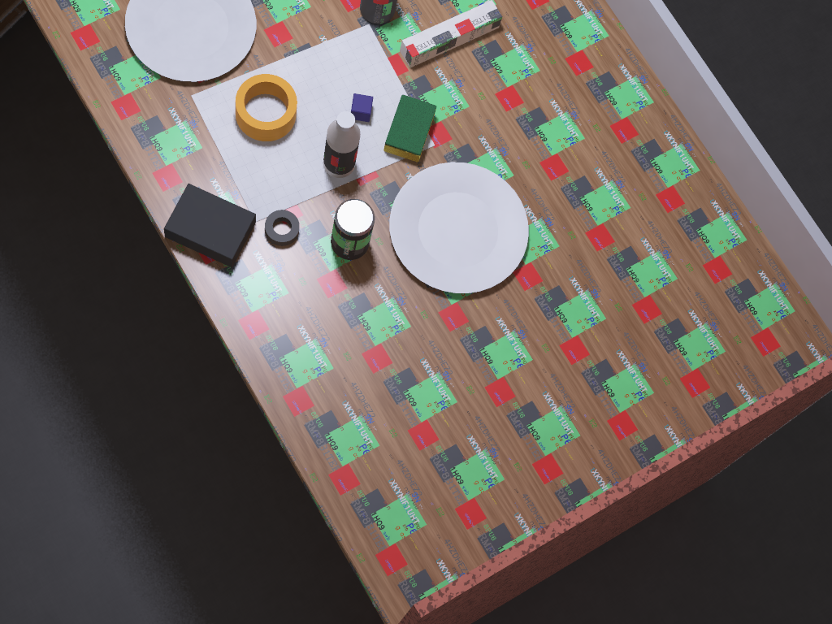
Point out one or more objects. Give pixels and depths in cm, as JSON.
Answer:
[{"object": "bottle", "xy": [341, 145], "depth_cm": 260.3}, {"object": "box", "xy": [210, 225], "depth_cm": 262.9}]

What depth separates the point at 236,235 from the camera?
262.9 cm

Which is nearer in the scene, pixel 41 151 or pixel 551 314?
pixel 551 314

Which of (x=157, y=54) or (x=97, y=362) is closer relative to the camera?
(x=157, y=54)

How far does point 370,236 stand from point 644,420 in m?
0.557

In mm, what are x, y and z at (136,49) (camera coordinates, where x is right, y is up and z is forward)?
(-488, 459, 2743)

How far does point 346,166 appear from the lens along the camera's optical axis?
8.807ft

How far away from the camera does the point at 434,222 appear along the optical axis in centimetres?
271.7

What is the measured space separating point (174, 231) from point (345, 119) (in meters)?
0.344

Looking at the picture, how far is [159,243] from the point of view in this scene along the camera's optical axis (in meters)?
3.637

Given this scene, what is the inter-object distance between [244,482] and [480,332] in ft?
3.322

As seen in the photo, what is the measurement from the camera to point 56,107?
371.4 cm

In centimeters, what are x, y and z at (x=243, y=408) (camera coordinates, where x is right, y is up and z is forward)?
(-38.8, -21.7, 353.7)

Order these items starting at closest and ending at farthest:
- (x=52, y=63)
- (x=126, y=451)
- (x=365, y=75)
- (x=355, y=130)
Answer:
(x=355, y=130) → (x=365, y=75) → (x=126, y=451) → (x=52, y=63)

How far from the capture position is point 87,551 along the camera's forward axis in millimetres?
3401

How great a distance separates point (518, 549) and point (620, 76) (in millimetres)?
1041

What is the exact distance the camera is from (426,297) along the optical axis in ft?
8.781

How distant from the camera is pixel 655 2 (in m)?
2.748
